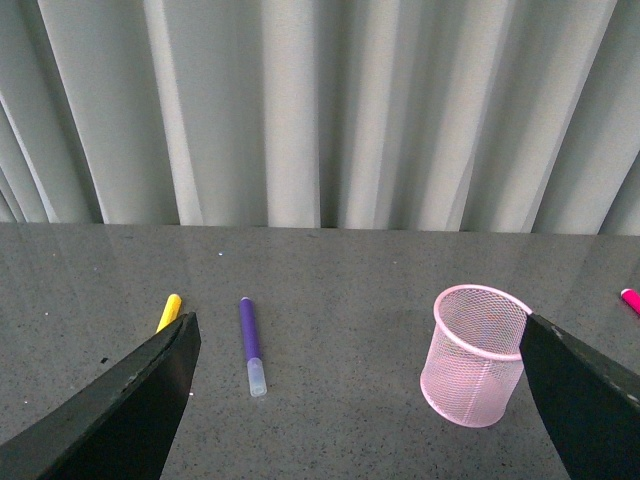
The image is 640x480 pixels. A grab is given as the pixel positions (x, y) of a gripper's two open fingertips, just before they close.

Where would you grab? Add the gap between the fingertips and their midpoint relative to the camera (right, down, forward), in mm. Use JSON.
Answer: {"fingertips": [[422, 326], [525, 340]], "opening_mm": 90, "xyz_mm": [138, 78, 356]}

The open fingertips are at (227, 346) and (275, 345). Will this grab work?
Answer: Yes

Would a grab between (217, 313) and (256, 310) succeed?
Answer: No

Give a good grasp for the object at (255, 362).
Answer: [[234, 345], [268, 339]]

